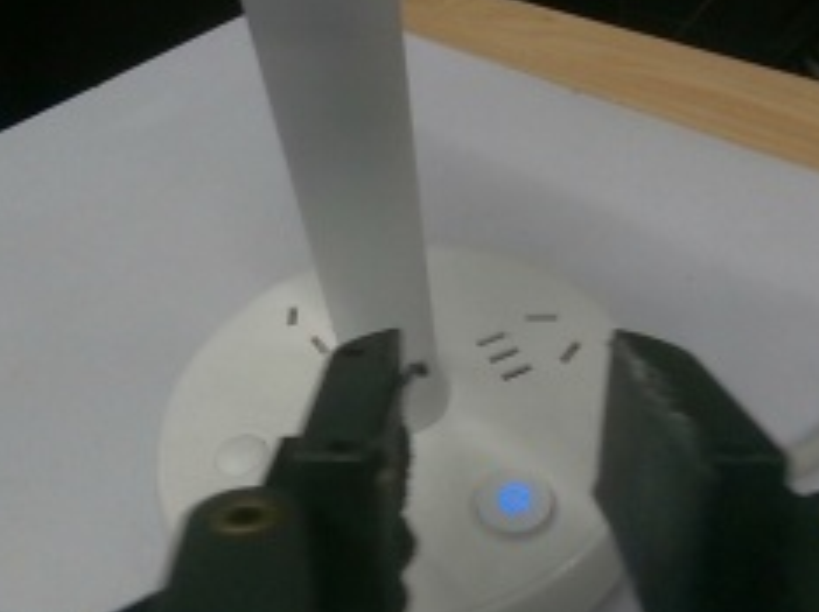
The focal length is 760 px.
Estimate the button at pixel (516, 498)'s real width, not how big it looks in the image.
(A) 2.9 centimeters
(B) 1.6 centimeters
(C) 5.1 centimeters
B
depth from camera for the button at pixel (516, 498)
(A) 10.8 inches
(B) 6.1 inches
B
